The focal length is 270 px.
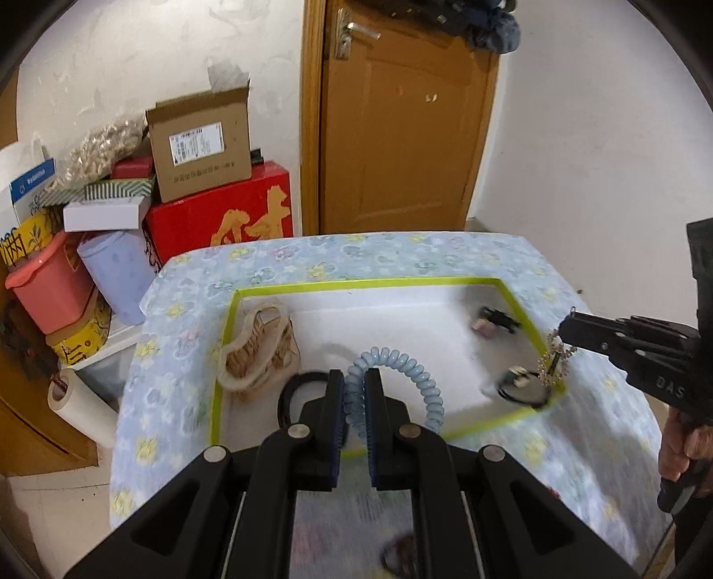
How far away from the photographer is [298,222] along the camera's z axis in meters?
0.954

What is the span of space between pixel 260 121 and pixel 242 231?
0.346 meters

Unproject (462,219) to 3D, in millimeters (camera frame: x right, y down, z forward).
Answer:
(602, -474, 1369)

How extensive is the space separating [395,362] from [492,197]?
145.1 centimetres

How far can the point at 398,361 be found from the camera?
13.8cm

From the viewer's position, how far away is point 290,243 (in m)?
0.356

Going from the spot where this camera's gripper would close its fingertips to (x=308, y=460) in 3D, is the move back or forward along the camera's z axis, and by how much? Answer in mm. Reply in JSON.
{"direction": "back", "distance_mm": 58}

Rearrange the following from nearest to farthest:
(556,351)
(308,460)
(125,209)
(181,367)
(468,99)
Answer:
(308,460) < (556,351) < (181,367) < (125,209) < (468,99)

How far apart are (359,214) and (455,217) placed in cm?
61.7

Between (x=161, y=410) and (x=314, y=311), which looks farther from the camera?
(x=314, y=311)

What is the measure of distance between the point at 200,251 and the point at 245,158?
380 millimetres

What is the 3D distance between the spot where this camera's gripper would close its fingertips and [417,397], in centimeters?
10.1

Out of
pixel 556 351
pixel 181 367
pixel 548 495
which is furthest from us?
pixel 181 367

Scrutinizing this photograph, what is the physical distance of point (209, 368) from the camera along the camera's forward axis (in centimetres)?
21.4

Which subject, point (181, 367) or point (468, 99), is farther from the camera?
point (468, 99)

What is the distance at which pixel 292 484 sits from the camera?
0.211ft

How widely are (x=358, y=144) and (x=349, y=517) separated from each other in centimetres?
96.1

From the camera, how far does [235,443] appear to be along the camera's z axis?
16.7 cm

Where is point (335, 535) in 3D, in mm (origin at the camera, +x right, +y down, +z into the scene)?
(-11, 147, 130)

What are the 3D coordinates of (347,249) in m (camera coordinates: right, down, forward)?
(-0.007, -0.074, 0.353)

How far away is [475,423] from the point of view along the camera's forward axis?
19.1 cm

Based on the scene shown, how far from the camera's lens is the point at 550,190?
89.9 centimetres

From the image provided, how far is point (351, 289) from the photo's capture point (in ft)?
0.858

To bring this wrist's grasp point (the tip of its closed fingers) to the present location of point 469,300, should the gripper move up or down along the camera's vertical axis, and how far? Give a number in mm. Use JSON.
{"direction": "up", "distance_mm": 41}

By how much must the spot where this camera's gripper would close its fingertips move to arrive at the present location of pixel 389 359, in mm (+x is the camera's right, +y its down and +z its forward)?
(19, -7, 8)

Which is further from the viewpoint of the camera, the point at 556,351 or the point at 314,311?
the point at 314,311

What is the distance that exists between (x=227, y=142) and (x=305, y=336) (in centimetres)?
56.6
